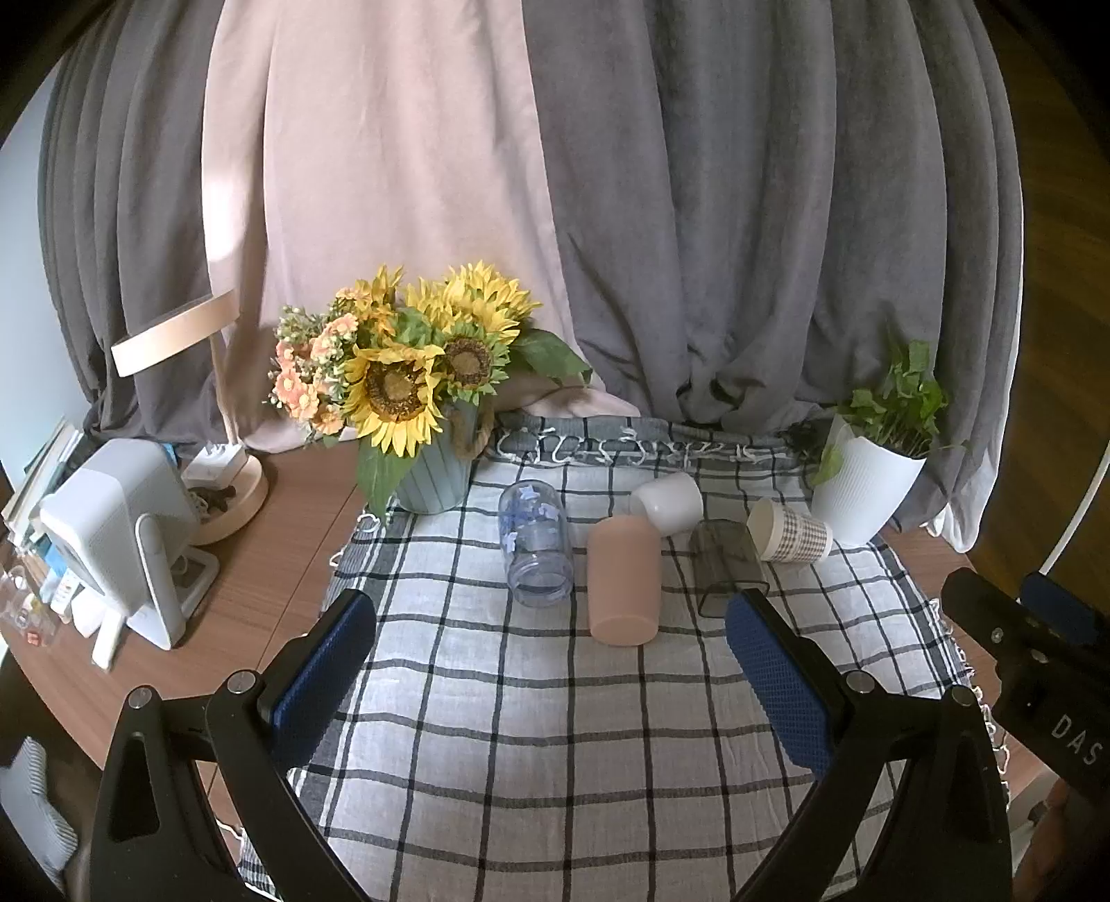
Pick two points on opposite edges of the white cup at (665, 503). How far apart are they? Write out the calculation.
Physical size ≈ 6.3 cm
Edge pixels: (657, 479), (675, 533)
Size in the image = sqrt((675 - 657)^2 + (533 - 479)^2) = 57 px
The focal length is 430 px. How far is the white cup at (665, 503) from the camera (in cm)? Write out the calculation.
Distance from the camera = focal length * physical size / size in the image = 430 * 6.3 / 57 = 47.5 cm
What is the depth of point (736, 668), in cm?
33.7
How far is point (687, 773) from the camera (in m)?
0.260
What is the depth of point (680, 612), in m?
0.393
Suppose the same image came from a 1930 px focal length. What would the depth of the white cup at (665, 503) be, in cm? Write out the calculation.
Distance from the camera = focal length * physical size / size in the image = 1930 * 6.3 / 57 = 213.3 cm
